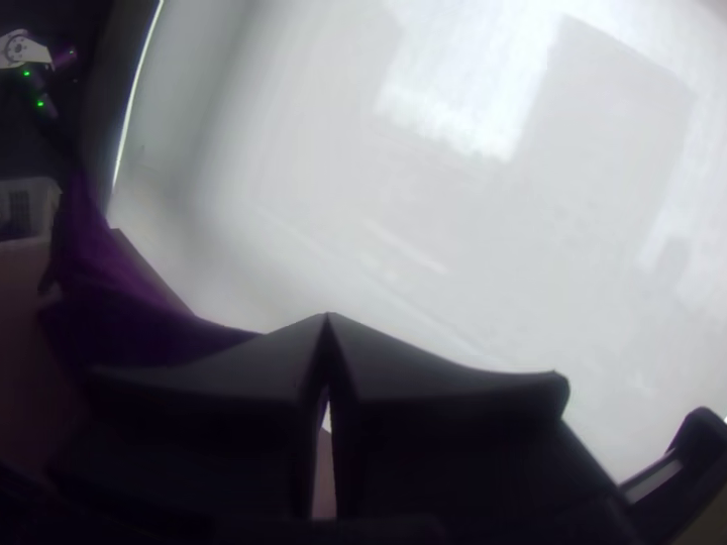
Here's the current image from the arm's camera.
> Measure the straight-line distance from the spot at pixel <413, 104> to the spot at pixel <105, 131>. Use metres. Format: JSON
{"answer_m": 1.230}
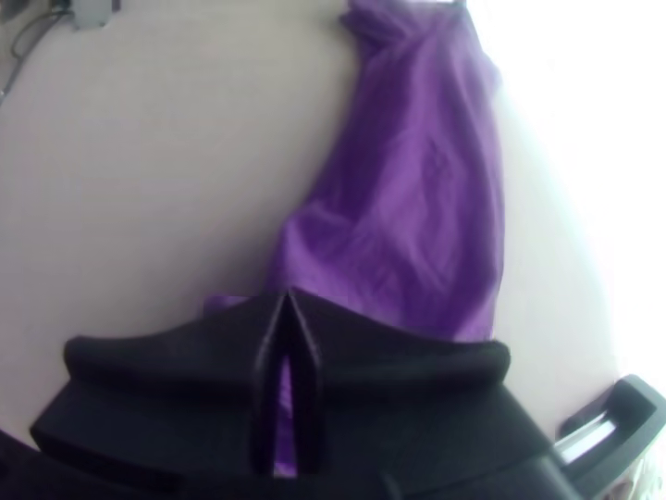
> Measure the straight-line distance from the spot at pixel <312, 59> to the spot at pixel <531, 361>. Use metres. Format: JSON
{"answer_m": 0.396}
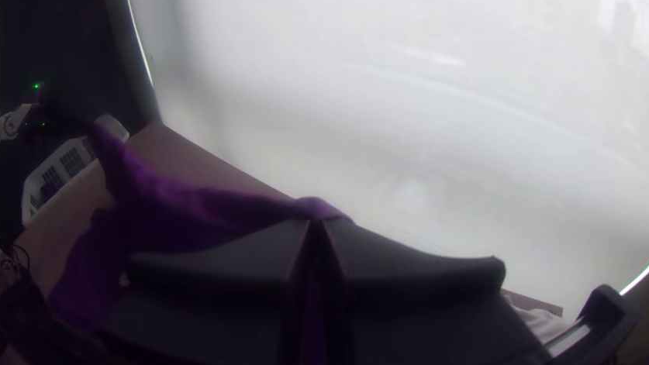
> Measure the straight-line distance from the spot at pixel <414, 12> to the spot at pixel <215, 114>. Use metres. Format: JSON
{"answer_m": 0.657}
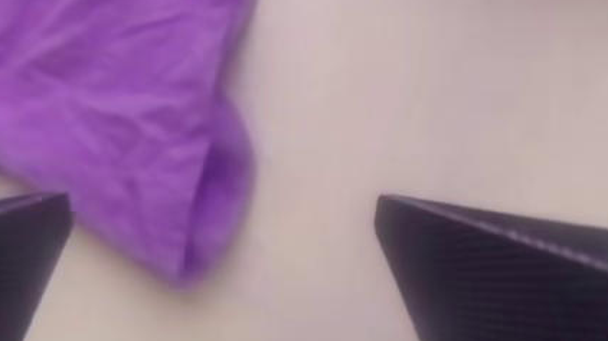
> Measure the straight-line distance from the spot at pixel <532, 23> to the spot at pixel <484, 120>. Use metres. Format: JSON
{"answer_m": 0.050}
